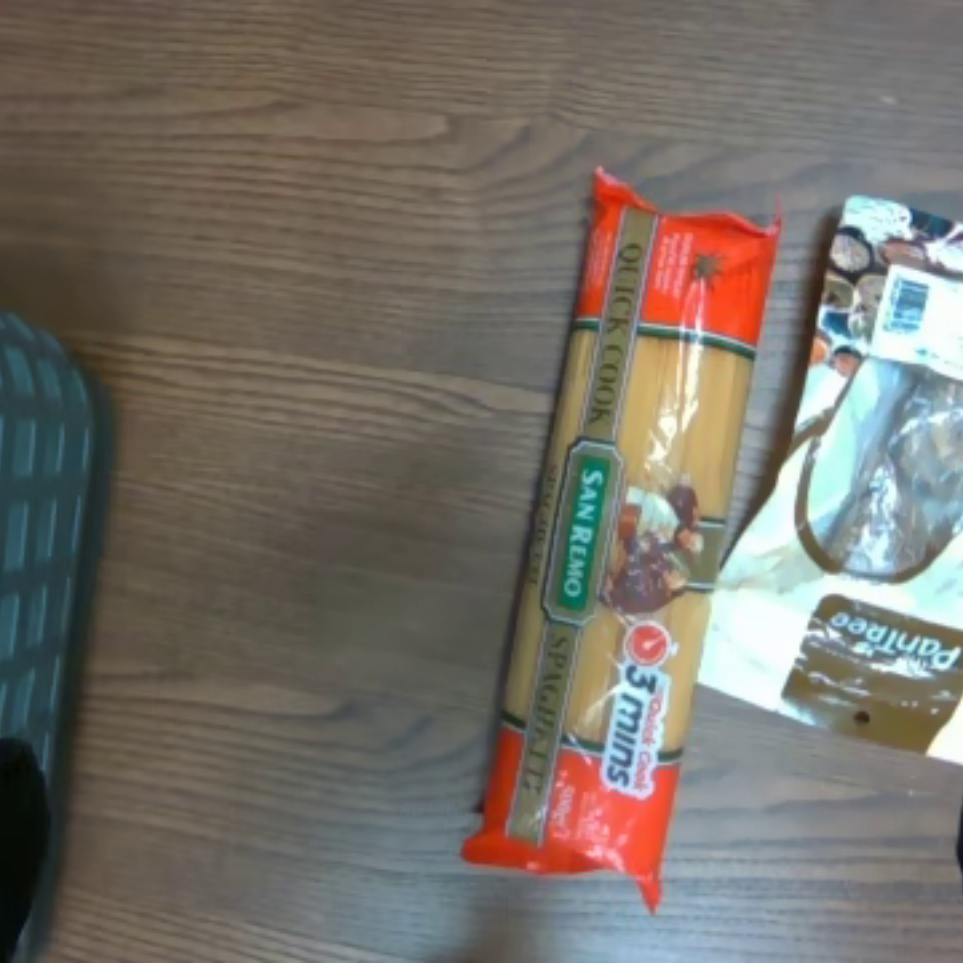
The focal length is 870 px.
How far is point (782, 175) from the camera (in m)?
0.397
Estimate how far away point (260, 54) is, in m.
0.420
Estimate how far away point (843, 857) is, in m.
0.400
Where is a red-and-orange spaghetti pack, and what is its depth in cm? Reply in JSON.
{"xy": [627, 544], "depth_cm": 36.9}
